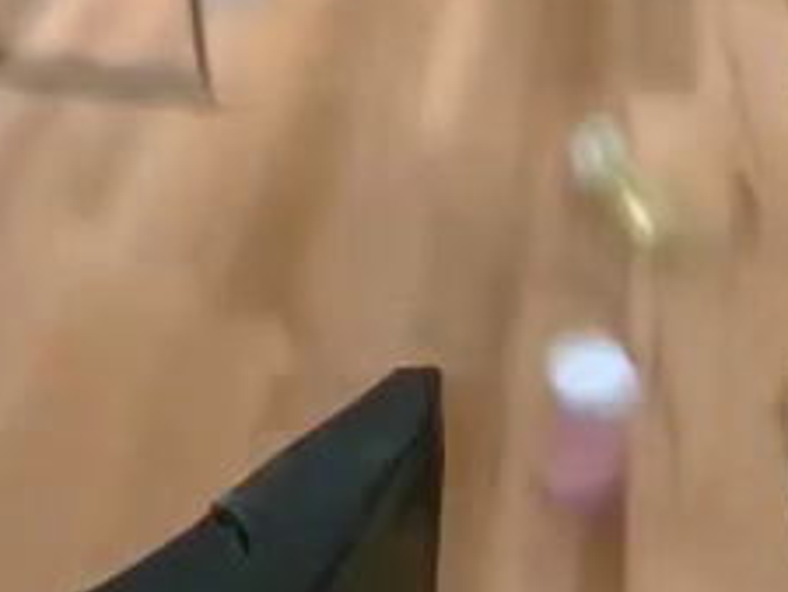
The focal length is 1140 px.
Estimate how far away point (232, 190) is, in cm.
48.9
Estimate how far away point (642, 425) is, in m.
0.414
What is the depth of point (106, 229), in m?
0.466
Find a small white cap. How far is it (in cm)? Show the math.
Pixel: (586, 362)
Edge pixels: (548, 374), (635, 374)
Size in the image = 635 − 548 = 87 px
Actual size ≈ 2.7 cm
Depth = focal length × actual size ÷ size in the image = 1140 × 2.7 ÷ 87 = 35.4 cm
